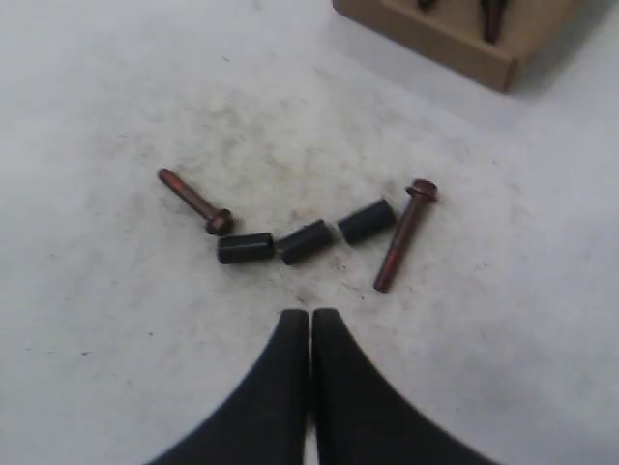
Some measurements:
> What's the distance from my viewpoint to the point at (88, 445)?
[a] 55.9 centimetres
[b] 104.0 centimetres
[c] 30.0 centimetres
[c]
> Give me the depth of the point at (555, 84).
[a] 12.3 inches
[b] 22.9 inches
[a]
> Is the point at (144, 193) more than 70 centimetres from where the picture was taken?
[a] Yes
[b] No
[b]
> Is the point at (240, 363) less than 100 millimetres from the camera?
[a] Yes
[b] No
[b]
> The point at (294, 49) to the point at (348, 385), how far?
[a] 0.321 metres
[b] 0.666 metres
[a]
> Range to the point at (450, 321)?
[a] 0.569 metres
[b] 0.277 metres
[b]
